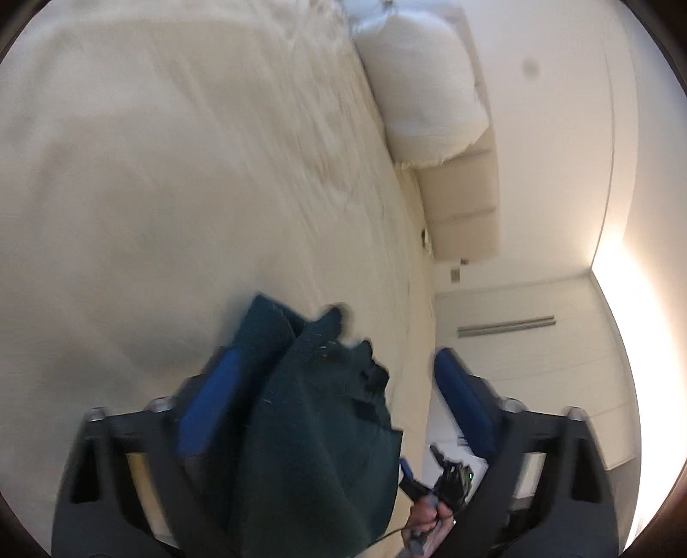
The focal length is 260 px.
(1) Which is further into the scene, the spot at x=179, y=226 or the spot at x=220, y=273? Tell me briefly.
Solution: The spot at x=220, y=273, by depth.
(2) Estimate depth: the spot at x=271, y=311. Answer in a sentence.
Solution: The spot at x=271, y=311 sits about 16.0 centimeters away.
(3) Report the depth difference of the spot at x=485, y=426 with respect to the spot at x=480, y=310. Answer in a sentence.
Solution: That's about -224.6 centimeters.
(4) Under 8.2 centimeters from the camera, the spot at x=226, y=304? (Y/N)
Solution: N
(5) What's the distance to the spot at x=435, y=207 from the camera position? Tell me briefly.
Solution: Maybe 169.2 centimeters.
